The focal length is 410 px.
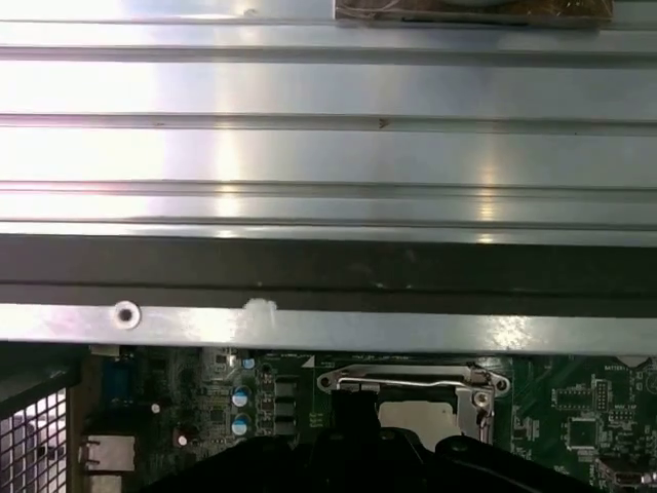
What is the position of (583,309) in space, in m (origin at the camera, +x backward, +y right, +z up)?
(-0.068, 0.043, -0.010)

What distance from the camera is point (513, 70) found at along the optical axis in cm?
24.2

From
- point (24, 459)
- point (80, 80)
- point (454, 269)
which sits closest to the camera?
point (454, 269)

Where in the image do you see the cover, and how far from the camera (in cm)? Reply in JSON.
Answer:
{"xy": [411, 383], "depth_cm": 21.4}

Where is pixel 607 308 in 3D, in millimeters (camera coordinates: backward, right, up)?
(-68, 47, -10)

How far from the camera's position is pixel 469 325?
6.8cm

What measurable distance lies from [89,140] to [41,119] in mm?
30

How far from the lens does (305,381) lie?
218 mm

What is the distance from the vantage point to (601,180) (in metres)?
0.248

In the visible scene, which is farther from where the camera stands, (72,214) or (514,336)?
(72,214)

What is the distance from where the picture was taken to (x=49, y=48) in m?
0.237

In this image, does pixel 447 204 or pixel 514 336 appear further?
pixel 447 204

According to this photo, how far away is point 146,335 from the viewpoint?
68mm

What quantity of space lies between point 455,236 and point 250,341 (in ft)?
0.664

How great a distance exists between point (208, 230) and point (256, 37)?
0.118 metres

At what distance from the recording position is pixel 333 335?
0.068 meters

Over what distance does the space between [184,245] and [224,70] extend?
20.8cm

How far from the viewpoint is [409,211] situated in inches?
9.87
